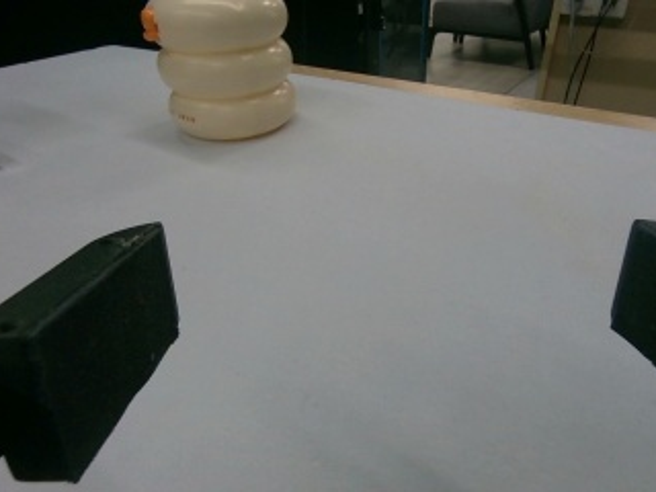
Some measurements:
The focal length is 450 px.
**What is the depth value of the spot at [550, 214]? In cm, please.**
24 cm

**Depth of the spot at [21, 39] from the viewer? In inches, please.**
47 in

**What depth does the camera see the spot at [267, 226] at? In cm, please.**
25 cm

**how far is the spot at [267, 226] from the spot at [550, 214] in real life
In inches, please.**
6 in

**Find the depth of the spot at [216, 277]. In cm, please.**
22 cm

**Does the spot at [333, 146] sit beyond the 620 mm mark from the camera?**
no

